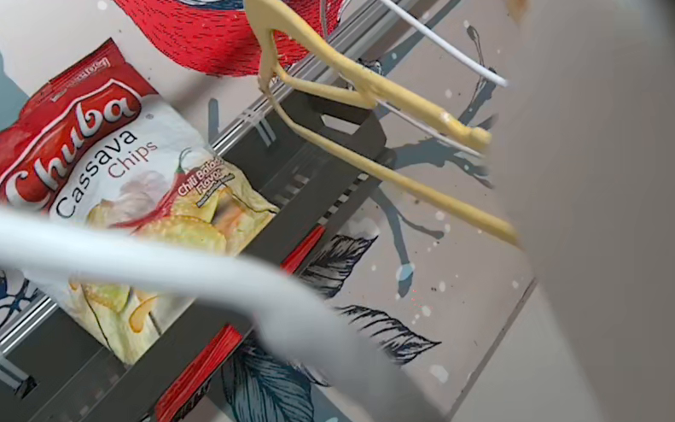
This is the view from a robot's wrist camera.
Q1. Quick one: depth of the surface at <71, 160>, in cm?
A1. 50.9 cm

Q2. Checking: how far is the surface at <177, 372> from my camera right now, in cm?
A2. 44.9 cm

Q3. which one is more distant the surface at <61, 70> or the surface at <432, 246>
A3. the surface at <432, 246>

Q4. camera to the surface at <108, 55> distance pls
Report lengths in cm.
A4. 56.1 cm

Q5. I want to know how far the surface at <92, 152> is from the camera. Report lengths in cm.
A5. 50.1 cm

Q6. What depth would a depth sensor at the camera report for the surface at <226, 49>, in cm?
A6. 62.8 cm

